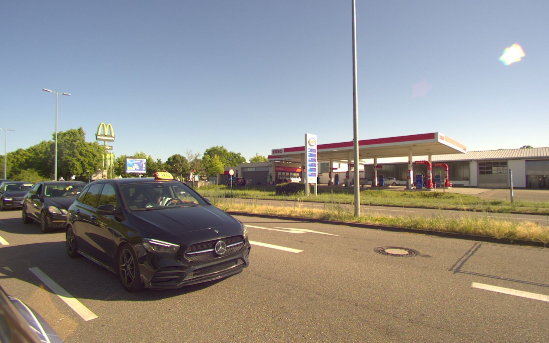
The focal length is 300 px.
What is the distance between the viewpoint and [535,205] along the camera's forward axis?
750 inches

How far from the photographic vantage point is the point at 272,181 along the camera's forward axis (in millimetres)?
54614

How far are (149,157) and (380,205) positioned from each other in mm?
62447

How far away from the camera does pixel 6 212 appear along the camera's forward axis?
14911 millimetres

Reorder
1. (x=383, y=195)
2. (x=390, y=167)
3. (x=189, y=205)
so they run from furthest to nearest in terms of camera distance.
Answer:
(x=390, y=167), (x=383, y=195), (x=189, y=205)

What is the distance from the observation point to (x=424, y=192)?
2892 centimetres

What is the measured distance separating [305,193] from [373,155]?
64.6 feet

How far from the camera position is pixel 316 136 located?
32.9 m

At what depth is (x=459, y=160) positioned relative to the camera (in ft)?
162

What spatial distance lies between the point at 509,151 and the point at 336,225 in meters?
56.8

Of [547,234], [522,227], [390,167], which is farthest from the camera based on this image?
[390,167]

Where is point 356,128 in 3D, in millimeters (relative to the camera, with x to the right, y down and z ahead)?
(2669, -1361, 9806)

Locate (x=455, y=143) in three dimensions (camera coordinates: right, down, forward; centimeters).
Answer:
(2209, -327, 3661)

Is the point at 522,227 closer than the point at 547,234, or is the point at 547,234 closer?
the point at 547,234

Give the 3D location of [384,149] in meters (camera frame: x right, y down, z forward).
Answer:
(13.84, -2.67, 37.77)

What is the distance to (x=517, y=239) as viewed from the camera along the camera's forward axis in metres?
6.59

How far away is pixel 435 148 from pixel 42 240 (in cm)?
4094

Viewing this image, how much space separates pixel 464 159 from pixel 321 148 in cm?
2628

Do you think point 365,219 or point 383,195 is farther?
point 383,195

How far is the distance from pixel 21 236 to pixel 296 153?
119 feet

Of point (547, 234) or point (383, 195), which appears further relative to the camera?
point (383, 195)

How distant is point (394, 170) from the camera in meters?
56.6

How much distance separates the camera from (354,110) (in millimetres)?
9849
